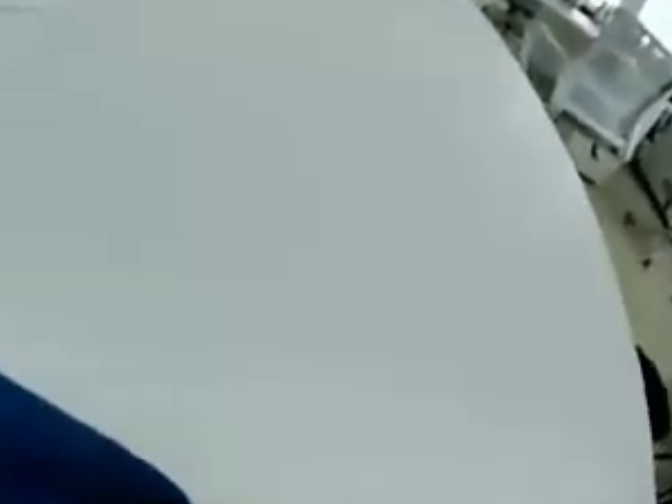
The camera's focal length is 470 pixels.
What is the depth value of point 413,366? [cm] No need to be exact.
17cm

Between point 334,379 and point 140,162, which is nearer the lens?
point 334,379

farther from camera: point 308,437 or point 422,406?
point 422,406

